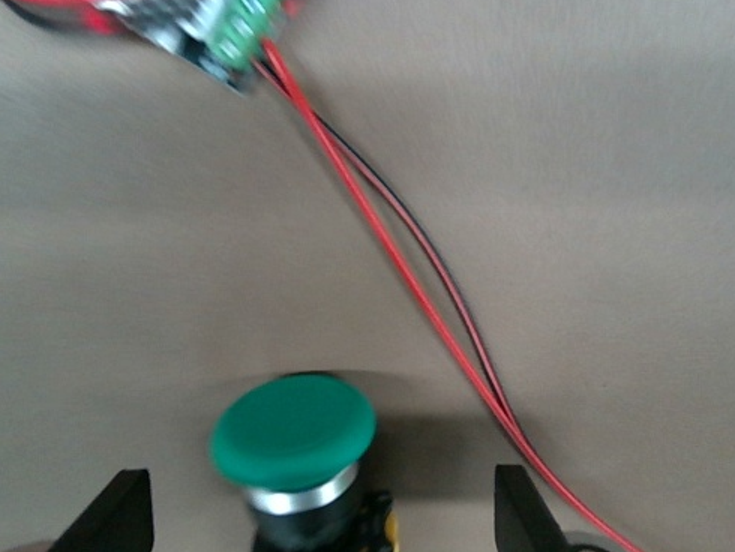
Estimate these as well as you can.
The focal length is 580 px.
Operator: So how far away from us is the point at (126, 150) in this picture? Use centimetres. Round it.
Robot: about 14 cm
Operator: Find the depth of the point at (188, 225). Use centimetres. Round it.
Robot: about 14 cm
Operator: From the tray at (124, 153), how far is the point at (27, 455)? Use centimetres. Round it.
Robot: not visible
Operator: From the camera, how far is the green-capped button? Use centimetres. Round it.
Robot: about 14 cm
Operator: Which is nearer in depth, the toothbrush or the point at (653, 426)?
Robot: no toothbrush in view
